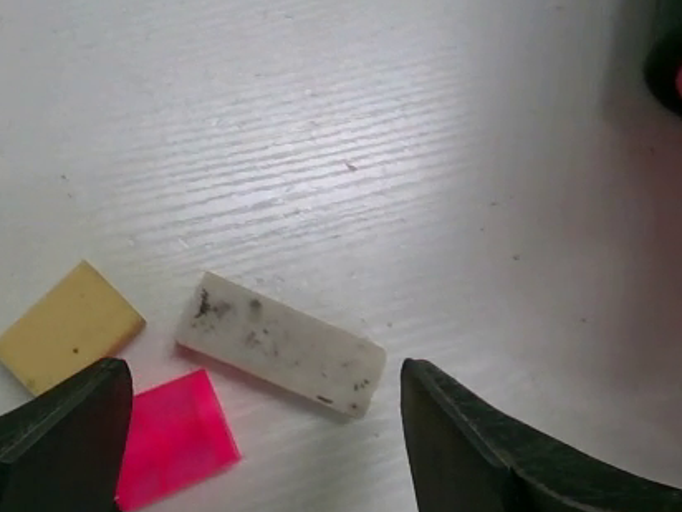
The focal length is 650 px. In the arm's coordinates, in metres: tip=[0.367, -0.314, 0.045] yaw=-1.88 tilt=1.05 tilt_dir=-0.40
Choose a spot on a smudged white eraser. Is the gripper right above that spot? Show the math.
Smudged white eraser: at (280, 347)
Going straight down, the gripper lands at: (255, 375)
Gap right in the image: about 0.006 m
Gap up in the image: about 0.007 m
Image right, in the arm's axes = (cos(yaw), sin(yaw)) = (cos(-1.88), sin(-1.88)) = (-0.304, -0.953)
Image up, in the arm's axes = (-sin(yaw), cos(yaw)) = (0.953, -0.304)
Move = gap right * image right + gap up * image up = 0.006 * (-0.304, -0.953) + 0.007 * (0.953, -0.304) = (0.005, -0.008) m
Target = tip + move = (0.367, -0.314) + (0.005, -0.008) = (0.372, -0.322) m
Length of the move = sqrt(0.005^2 + (-0.008)^2) = 0.009 m
Lined up (within 0.02 m)? 0.009 < 0.02, so yes
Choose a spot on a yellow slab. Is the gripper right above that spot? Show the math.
Yellow slab: at (67, 325)
Going straight down, the gripper lands at: (255, 375)
Gap right in the image: about -0.047 m
Gap up in the image: about 0.012 m
Image right, in the arm's axes = (cos(yaw), sin(yaw)) = (cos(-1.88), sin(-1.88)) = (-0.304, -0.953)
Image up, in the arm's axes = (-sin(yaw), cos(yaw)) = (0.953, -0.304)
Move = gap right * image right + gap up * image up = -0.047 * (-0.304, -0.953) + 0.012 * (0.953, -0.304) = (0.026, 0.041) m
Target = tip + move = (0.367, -0.314) + (0.026, 0.041) = (0.393, -0.273) m
Length of the move = sqrt(0.026^2 + 0.041^2) = 0.049 m
Lined up (within 0.02 m)? 0.049 >= 0.02, so no
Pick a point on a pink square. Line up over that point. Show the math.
Pink square: at (172, 438)
Going straight down, the gripper lands at: (255, 375)
Gap right in the image: about -0.021 m
Gap up in the image: about -0.016 m
Image right, in the arm's axes = (cos(yaw), sin(yaw)) = (cos(-1.88), sin(-1.88)) = (-0.304, -0.953)
Image up, in the arm's axes = (-sin(yaw), cos(yaw)) = (0.953, -0.304)
Move = gap right * image right + gap up * image up = -0.021 * (-0.304, -0.953) + (-0.016) * (0.953, -0.304) = (-0.009, 0.025) m
Target = tip + move = (0.367, -0.314) + (-0.009, 0.025) = (0.358, -0.289) m
Length of the move = sqrt((-0.009)^2 + 0.025^2) = 0.027 m
Lined up before moving (within 0.02 m)? 0.027 >= 0.02, so no
